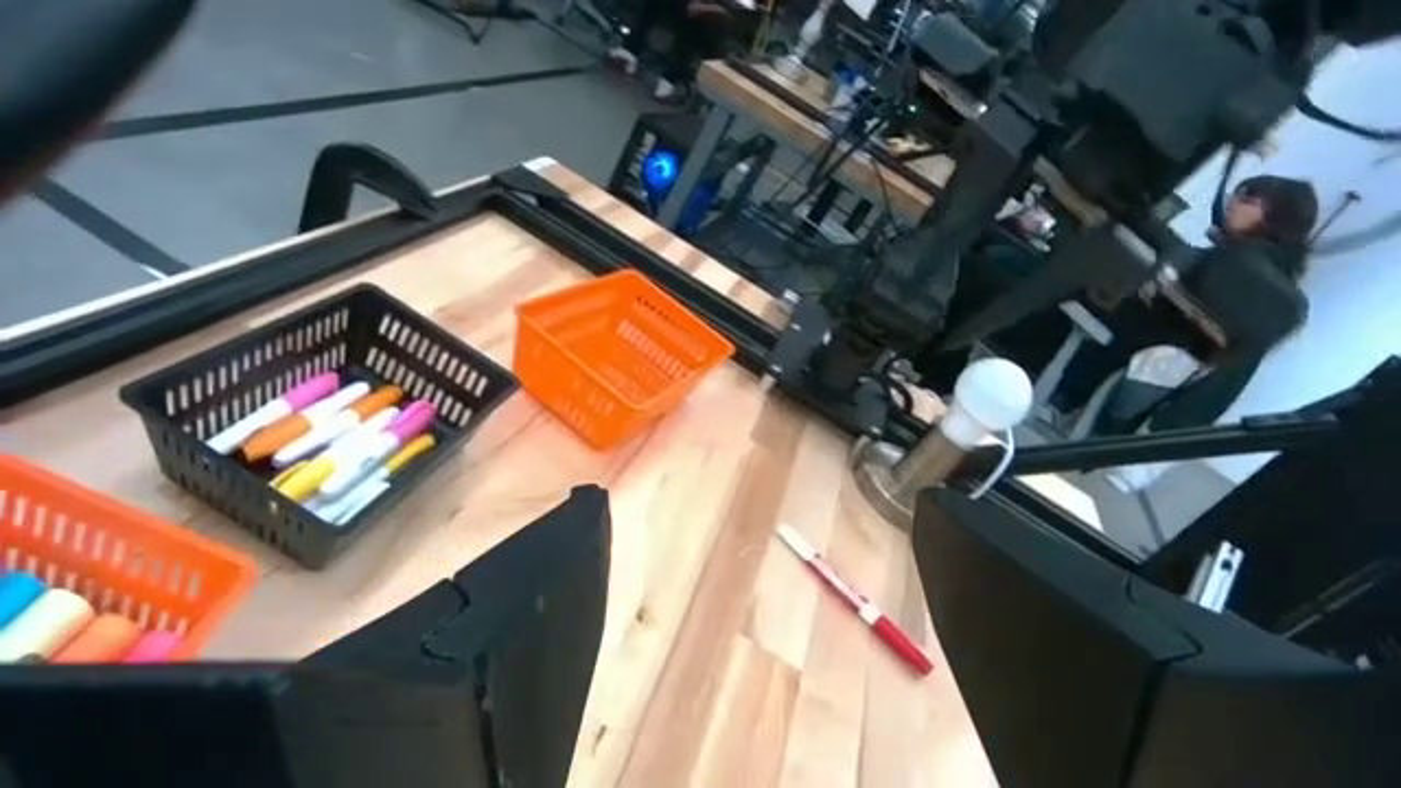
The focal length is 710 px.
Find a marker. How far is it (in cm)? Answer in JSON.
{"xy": [318, 386], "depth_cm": 39.2}
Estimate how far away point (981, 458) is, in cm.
63.7
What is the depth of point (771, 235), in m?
2.972
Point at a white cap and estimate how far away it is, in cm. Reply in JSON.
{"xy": [990, 408], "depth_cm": 55.0}
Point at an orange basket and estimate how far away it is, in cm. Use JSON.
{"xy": [620, 351], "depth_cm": 58.5}
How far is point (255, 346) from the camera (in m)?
0.349
